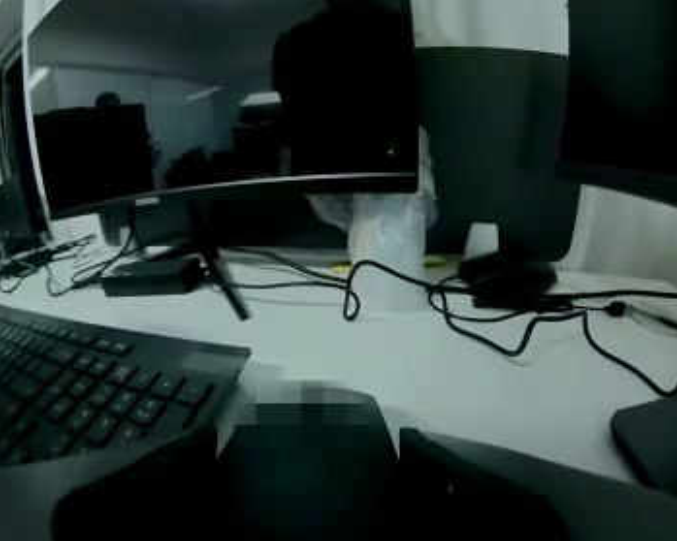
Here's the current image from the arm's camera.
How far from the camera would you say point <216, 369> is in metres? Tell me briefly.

0.155 m.

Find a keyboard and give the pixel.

<70, 379>

